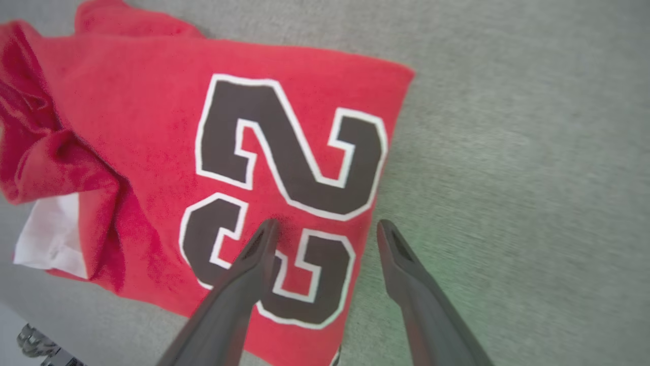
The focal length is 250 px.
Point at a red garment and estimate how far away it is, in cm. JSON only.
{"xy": [120, 136], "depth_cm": 11.3}
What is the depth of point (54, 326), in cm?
17.3
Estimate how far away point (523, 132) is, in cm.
12.1
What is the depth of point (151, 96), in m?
0.109
